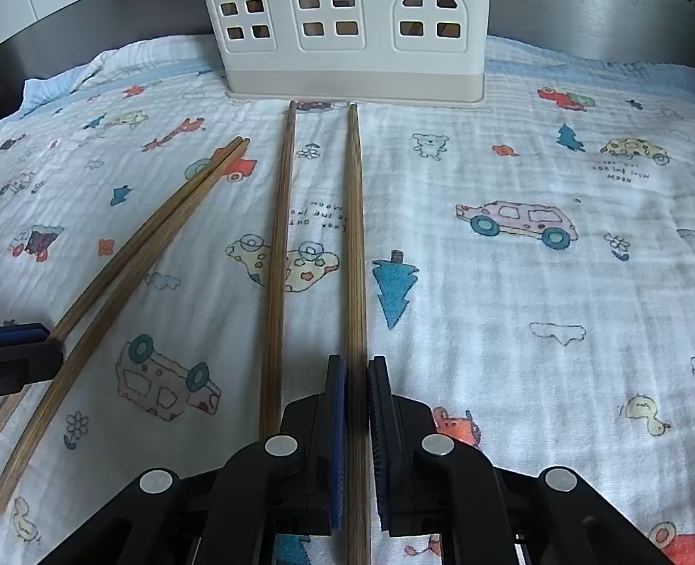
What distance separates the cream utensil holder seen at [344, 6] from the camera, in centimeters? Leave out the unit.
19.7
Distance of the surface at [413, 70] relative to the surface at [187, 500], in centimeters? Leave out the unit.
24.4
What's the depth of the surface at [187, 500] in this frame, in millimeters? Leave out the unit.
68
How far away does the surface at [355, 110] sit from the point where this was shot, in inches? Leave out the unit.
9.1
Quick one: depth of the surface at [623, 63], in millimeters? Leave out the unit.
292
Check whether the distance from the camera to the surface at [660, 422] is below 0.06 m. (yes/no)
No
